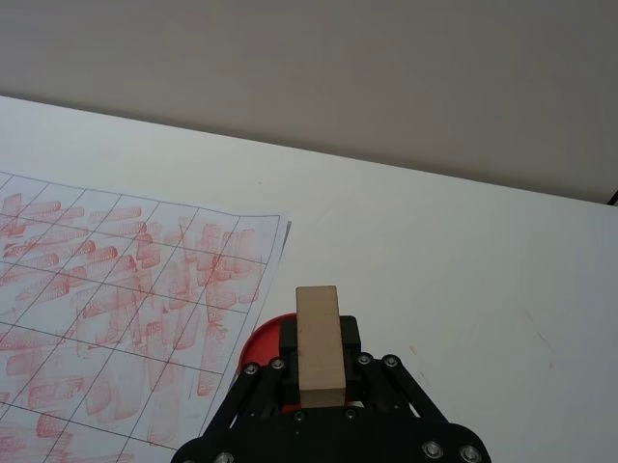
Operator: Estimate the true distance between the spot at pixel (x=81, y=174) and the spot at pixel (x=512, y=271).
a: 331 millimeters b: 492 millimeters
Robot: a
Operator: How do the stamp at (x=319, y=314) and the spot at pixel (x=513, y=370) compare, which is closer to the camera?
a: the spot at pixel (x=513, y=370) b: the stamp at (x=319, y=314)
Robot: b
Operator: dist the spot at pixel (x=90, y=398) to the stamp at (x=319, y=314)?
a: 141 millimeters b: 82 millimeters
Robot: a
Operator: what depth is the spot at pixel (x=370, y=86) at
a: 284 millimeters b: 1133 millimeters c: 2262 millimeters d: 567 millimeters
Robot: a
